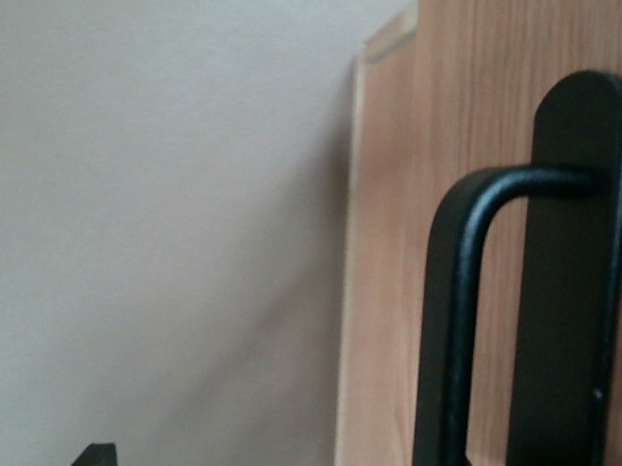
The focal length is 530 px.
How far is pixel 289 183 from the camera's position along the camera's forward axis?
1.137ft

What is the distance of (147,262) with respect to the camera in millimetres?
331

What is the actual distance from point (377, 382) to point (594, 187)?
20.2 cm

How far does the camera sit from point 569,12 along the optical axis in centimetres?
13.9

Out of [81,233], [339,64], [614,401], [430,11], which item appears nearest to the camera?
[614,401]

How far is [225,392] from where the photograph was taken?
1.148ft

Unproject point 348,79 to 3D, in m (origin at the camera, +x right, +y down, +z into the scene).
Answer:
(0.025, -0.100, 0.349)

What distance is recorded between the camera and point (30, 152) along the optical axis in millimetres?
310

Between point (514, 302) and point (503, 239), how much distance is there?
1.9cm

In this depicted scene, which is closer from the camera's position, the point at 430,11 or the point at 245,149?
the point at 430,11

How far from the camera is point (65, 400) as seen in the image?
0.327 m

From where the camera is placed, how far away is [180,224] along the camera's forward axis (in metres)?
0.333

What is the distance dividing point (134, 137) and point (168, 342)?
0.131m

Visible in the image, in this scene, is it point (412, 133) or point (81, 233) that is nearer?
point (412, 133)

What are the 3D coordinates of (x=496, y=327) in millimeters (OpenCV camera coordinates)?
(56, 28, 157)

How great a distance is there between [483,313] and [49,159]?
266mm

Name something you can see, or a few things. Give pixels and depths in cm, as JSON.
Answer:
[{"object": "black handle", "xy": [465, 331], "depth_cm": 10.9}]

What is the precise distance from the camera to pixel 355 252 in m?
0.345
